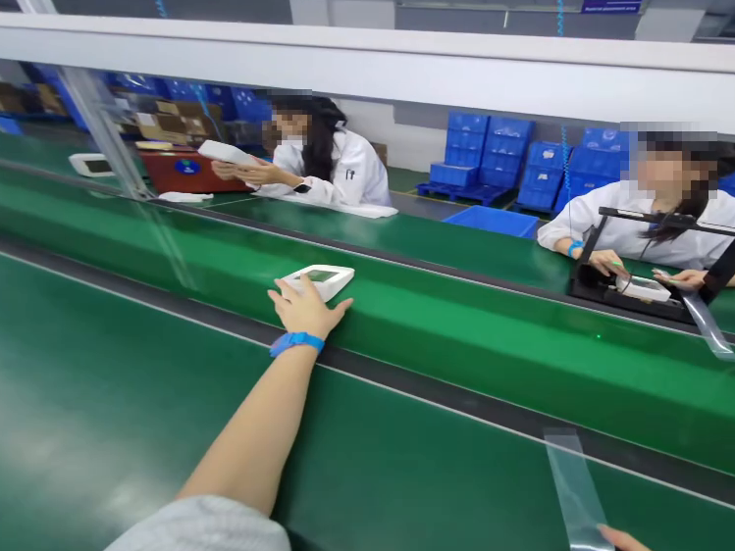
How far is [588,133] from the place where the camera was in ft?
7.439

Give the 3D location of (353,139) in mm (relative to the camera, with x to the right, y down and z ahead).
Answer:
(-54, -623, 1095)

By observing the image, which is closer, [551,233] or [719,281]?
[719,281]

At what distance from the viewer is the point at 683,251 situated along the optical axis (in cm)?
61.7

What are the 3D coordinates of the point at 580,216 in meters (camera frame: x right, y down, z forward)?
(0.601, -0.223, 0.738)

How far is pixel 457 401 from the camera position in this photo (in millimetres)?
418

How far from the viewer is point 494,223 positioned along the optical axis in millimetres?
1653

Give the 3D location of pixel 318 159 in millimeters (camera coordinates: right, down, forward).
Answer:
(-161, -518, 1108)

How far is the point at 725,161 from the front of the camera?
1.378 feet

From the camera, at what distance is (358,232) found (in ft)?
4.139

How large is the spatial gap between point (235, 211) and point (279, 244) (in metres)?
0.218

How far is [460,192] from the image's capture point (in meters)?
3.578

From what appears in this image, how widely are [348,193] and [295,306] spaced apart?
0.715m

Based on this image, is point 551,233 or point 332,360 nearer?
point 332,360

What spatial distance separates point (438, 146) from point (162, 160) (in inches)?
146.95

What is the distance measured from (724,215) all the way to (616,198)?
27.6cm

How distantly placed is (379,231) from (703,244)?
42.45 inches

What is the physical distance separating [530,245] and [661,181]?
0.457m

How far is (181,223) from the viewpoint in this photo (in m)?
1.372

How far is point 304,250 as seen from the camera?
4.199 feet
